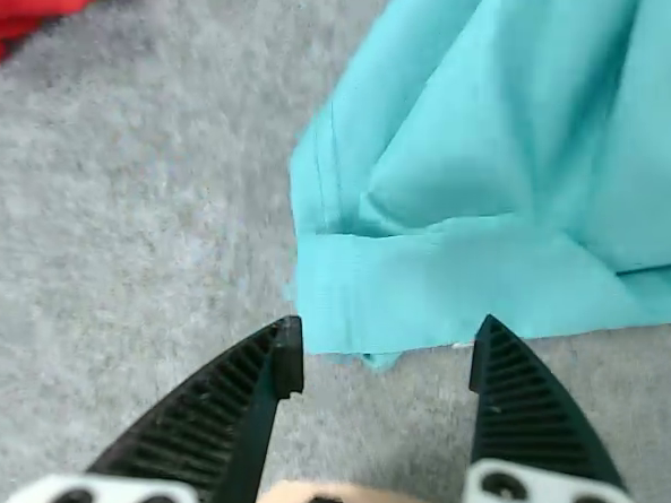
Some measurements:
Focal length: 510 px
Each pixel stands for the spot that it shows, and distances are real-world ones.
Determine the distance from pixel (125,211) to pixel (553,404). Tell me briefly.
Around 16.7 cm, point to point.
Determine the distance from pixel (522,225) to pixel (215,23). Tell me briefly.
Around 13.6 cm, point to point.
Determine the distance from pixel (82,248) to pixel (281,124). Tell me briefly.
Around 9.3 cm, point to point.
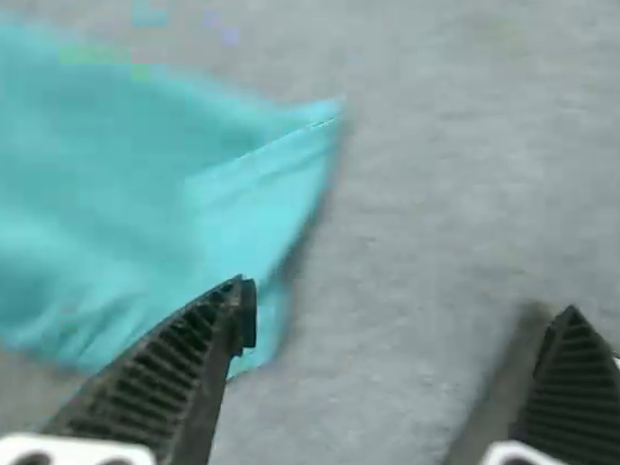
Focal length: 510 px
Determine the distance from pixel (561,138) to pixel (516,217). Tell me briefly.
Around 5.2 cm, point to point.
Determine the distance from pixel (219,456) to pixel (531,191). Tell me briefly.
Around 21.9 cm, point to point.
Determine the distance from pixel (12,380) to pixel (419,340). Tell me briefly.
Around 20.9 cm, point to point.
